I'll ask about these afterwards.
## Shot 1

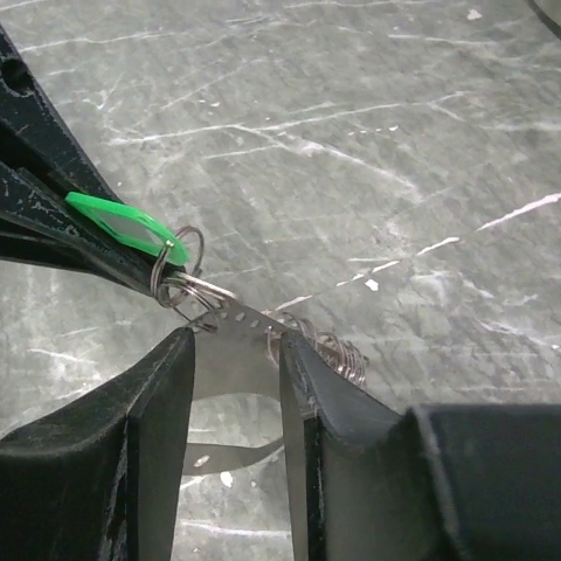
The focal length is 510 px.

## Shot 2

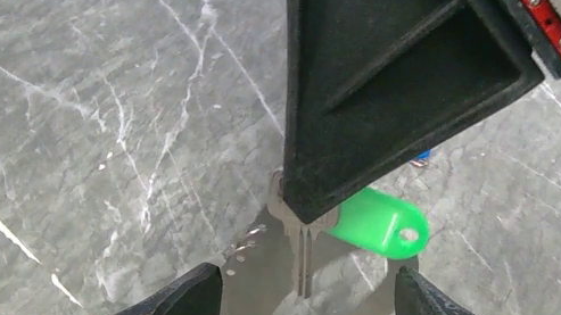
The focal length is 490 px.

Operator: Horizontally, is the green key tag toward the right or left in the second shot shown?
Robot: Right.
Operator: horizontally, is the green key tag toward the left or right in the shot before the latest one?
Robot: Left.
